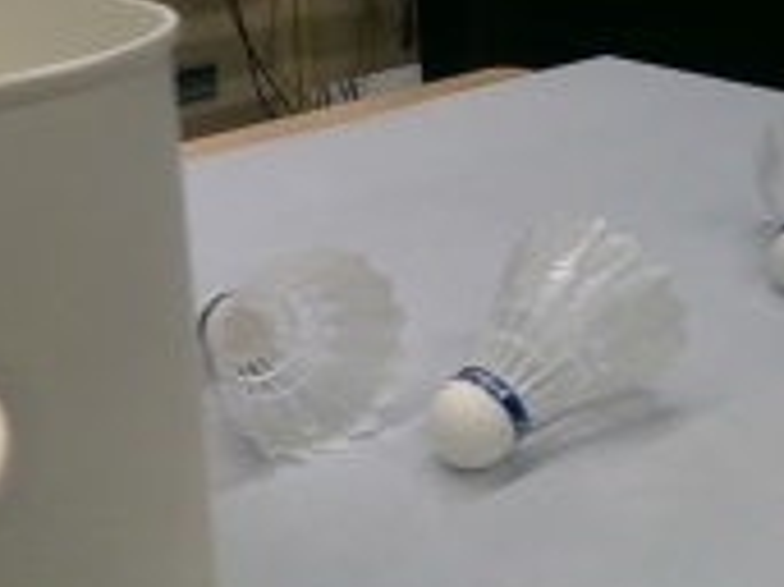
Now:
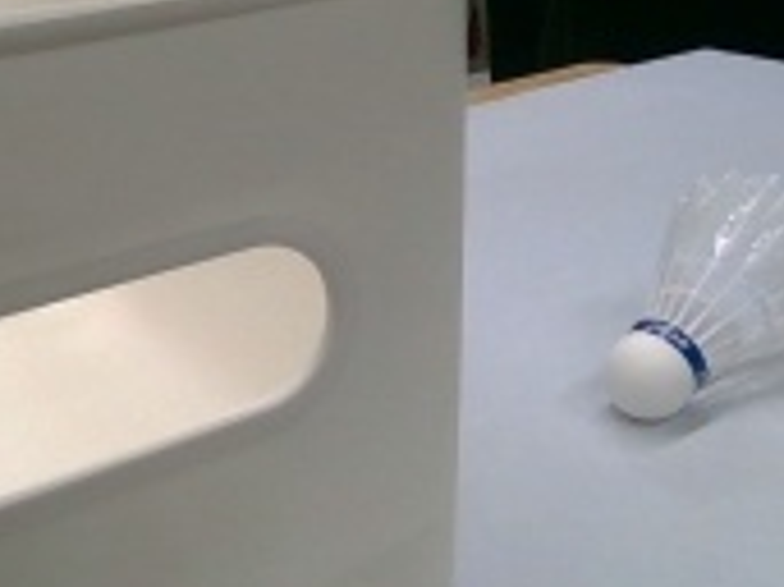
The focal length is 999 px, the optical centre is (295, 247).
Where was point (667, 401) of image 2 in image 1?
[487, 451]
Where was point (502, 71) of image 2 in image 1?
[430, 69]
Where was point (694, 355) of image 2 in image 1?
[513, 405]
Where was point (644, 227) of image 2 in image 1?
[508, 253]
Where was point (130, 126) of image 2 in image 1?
out of view
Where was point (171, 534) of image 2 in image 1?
out of view
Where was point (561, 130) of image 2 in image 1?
[448, 146]
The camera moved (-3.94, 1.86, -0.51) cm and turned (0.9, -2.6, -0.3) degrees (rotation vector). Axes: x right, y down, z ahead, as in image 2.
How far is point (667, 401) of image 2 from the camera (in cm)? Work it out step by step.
In image 1: (487, 451)
Lens distortion: small
Corrected for the turn = (487, 451) rotated by (-0.9, 2.6, 0.3) degrees = (534, 471)
Parallax in x = 534 - 667 = -133 px
Pixels from centre = 534 - 295 = 239 px
Depth = (focal length * move right - pixels from centre * move ahead) / parallax = (999 * (-3.94) - 239 * (-0.51)) / (-133) = (-3936.06 - (-121.89)) / (-133) = -3814.17 / (-133) = 28.7 cm
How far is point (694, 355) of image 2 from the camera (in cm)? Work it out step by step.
In image 1: (513, 405)
Lens distortion: small
Corrected for the turn = (513, 405) rotated by (-0.9, 2.6, 0.3) degrees = (561, 424)
Parallax in x = 561 - 694 = -133 px
Pixels from centre = 561 - 295 = 266 px
Depth = (focal length * move right - pixels from centre * move ahead) / parallax = (999 * (-3.94) - 266 * (-0.51)) / (-133) = (-3936.06 - (-135.66)) / (-133) = -3800.4 / (-133) = 28.6 cm
